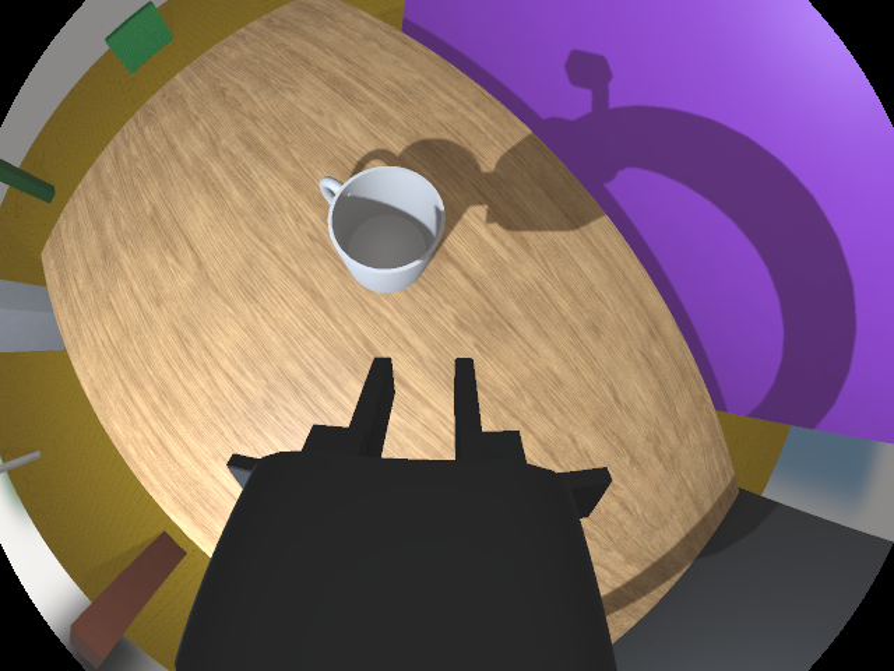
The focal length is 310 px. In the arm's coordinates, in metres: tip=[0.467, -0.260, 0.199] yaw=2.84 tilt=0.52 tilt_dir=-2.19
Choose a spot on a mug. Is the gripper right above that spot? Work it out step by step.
Mug: at (384, 225)
Spot straight below the gripper: (404, 353)
Error right in the image ≈ -0.025 m
Error up in the image ≈ 0.132 m
Image right, in the arm's axes = (cos(yaw), sin(yaw)) = (cos(2.84), sin(2.84)) = (-0.955, 0.297)
Image up, in the arm's axes = (-sin(yaw), cos(yaw)) = (-0.297, -0.955)
Move = error right × image right + error up × image up = -0.025 × (-0.955, 0.297) + 0.132 × (-0.297, -0.955) = (-0.015, -0.133) m
Target = tip + move = (0.467, -0.260) + (-0.015, -0.133) = (0.452, -0.393) m
Length of the move = √((-0.015)² + (-0.133)²) = 0.134 m
Lined up (within 0.02 m)? 0.134 ≥ 0.02, so no
